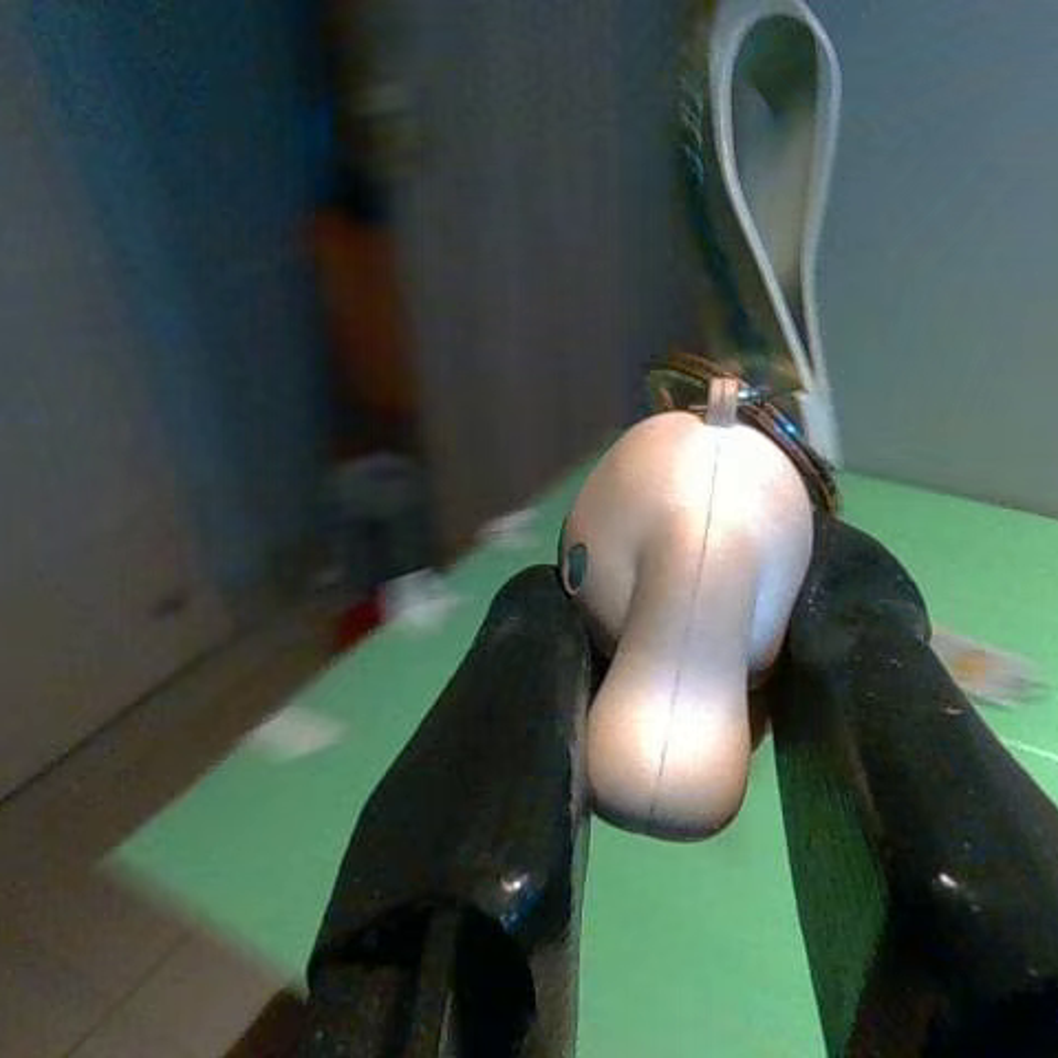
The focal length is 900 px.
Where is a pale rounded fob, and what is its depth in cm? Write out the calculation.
Pixel: (682, 607)
Endpoints: (611, 818), (720, 429)
Size in the image = √((720 - 611)² + (818 - 429)²) = 404 px
Real size ≈ 3.6 cm
Distance = focal length · real size / size in the image = 900 · 3.6 / 404 = 8.0 cm
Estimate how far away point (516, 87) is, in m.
0.844
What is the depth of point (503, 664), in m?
0.073
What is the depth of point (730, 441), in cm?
8.3
